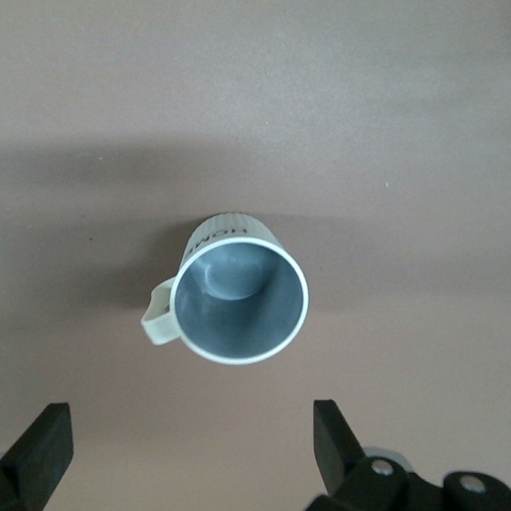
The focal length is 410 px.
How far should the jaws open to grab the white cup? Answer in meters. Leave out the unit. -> 0.083
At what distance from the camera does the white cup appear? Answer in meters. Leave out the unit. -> 0.352
